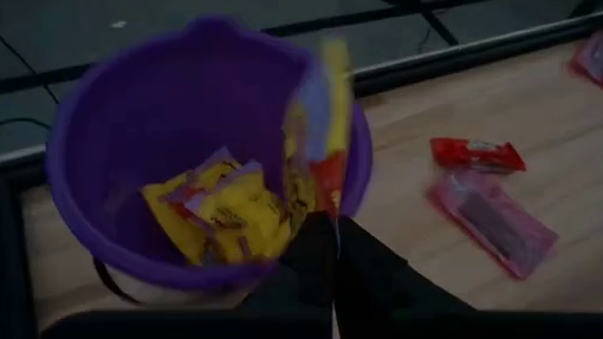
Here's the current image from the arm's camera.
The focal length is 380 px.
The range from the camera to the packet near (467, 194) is 37 cm.
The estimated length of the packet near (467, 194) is 11 cm.
